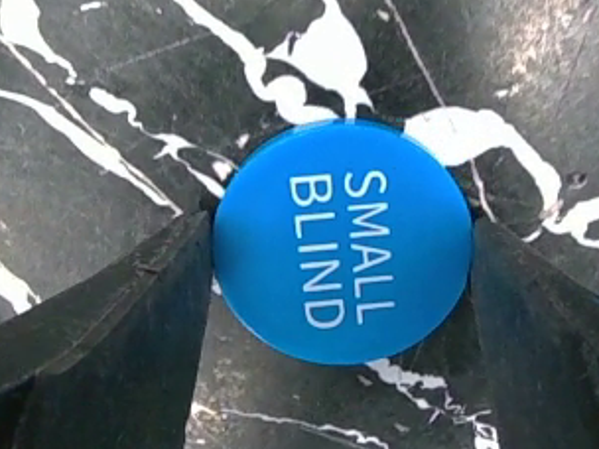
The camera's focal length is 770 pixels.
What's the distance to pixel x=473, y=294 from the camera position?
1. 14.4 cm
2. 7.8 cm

1. 14.4 cm

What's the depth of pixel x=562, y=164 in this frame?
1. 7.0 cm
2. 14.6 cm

2. 14.6 cm

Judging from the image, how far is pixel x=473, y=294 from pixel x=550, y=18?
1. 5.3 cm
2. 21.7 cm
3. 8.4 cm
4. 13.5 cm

1. 5.3 cm

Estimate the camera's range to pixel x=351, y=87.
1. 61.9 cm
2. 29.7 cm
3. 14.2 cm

3. 14.2 cm

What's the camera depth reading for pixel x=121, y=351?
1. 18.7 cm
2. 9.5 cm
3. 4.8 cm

2. 9.5 cm

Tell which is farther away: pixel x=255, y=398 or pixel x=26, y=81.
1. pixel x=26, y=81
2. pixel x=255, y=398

2. pixel x=255, y=398

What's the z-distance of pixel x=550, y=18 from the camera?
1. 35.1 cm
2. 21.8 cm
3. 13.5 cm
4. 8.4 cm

3. 13.5 cm

